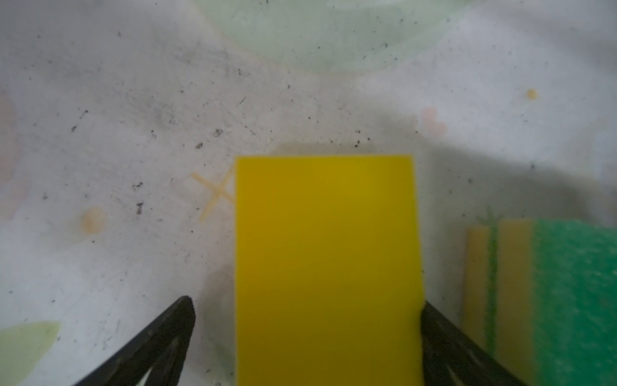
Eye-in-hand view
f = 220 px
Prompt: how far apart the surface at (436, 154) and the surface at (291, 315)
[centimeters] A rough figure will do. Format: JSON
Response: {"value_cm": 10}

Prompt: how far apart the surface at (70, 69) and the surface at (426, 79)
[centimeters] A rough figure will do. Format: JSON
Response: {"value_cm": 20}

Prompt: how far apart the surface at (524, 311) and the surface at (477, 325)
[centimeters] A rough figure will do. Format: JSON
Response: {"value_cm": 3}

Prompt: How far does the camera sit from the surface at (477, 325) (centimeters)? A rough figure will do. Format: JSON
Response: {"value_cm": 9}

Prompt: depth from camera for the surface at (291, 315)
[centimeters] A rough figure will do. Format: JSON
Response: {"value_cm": 8}

